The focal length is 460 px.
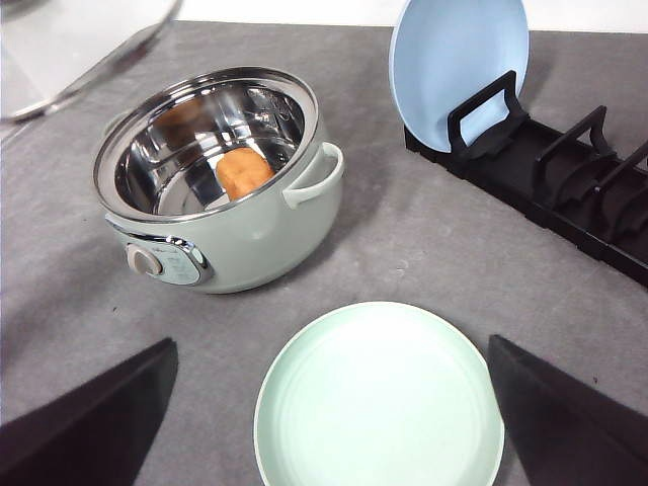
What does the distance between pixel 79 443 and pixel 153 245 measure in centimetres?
35.8

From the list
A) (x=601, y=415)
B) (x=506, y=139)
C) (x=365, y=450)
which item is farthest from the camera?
(x=506, y=139)

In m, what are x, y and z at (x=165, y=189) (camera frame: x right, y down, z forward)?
(-0.193, -0.060, 0.530)

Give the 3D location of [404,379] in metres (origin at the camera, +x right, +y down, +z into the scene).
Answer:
(0.062, 0.119, 0.395)

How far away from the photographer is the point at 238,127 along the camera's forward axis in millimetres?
552

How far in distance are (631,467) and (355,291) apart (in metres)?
0.40

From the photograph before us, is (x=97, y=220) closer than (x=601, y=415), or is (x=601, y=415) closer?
(x=601, y=415)

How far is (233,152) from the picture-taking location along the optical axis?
49.7 centimetres

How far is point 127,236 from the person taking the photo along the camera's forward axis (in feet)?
1.41

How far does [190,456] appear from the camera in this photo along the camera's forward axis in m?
0.40

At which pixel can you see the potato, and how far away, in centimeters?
(244, 172), 47.3 centimeters

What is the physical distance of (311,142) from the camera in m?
0.43

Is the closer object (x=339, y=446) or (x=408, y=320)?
(x=339, y=446)

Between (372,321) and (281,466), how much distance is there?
0.472 feet

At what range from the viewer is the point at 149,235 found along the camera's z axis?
0.41m

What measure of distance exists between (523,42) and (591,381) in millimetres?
389

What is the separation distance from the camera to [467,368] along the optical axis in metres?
0.39

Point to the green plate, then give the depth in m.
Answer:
(380, 400), 0.389 m

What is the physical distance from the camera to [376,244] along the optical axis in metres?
0.51

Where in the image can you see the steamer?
(218, 177)
